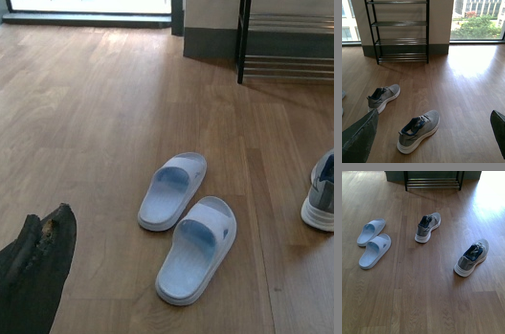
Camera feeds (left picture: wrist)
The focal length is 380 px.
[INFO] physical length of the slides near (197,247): 21.2 centimeters.
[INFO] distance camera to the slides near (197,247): 67.3 centimeters.
